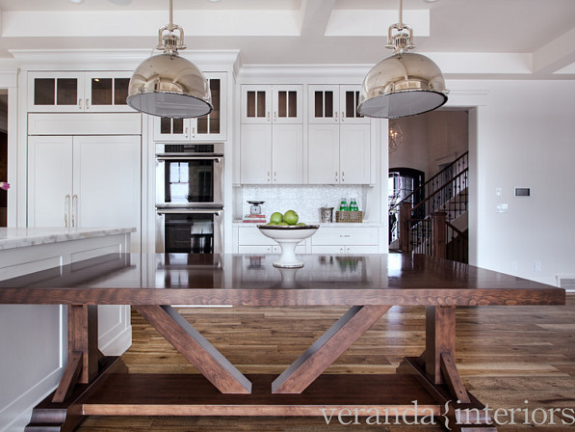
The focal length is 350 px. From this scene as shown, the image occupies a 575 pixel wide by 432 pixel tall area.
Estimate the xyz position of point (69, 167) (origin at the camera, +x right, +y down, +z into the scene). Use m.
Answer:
(-2.35, -0.53, 3.75)

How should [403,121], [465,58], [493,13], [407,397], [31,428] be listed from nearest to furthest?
[31,428] → [407,397] → [493,13] → [465,58] → [403,121]

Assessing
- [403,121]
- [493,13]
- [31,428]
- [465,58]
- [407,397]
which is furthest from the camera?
[403,121]

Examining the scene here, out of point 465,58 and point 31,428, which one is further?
point 465,58

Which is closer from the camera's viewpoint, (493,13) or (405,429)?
(405,429)

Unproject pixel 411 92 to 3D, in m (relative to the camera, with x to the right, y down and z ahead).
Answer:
(0.59, -0.59, 1.70)

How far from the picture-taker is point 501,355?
97.2 inches

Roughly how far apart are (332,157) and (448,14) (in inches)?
69.0

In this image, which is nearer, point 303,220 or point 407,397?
point 407,397

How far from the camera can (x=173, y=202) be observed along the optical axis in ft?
12.3

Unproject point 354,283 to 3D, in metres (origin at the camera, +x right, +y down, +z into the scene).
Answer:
(0.25, 0.25, 1.31)

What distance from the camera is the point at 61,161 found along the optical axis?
3.75 meters

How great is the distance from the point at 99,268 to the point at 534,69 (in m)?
5.02

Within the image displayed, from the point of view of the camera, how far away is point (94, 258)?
1887 mm

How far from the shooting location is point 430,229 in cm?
684

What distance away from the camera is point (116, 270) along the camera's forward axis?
1.52 metres

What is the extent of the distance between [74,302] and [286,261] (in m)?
0.86

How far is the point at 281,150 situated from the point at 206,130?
0.89 m

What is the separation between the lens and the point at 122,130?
3748 mm

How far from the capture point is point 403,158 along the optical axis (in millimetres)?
9482

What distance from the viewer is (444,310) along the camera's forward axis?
1.68 meters

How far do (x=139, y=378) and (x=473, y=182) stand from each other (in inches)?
172

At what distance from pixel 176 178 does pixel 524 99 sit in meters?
4.36
